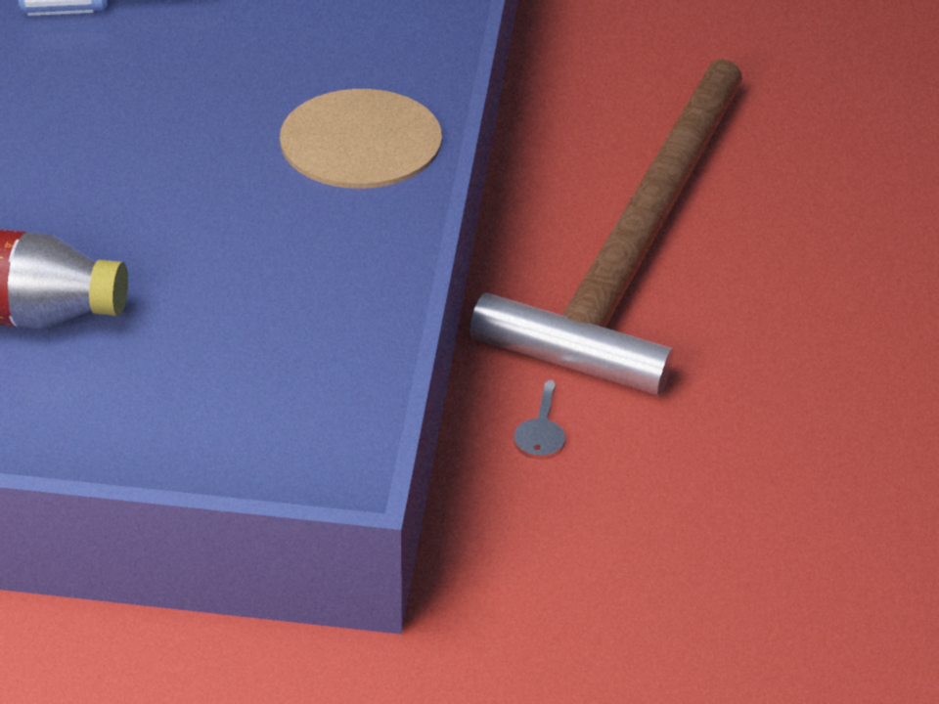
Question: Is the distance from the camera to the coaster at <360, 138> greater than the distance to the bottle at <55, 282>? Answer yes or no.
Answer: Yes.

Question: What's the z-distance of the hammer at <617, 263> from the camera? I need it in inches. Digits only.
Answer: 37.8

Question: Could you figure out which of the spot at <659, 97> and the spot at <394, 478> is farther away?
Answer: spot at <659, 97>

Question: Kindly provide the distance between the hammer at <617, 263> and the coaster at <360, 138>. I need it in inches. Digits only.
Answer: 8.3

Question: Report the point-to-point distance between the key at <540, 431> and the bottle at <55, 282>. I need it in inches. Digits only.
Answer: 10.8

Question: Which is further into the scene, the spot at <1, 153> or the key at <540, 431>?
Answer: spot at <1, 153>

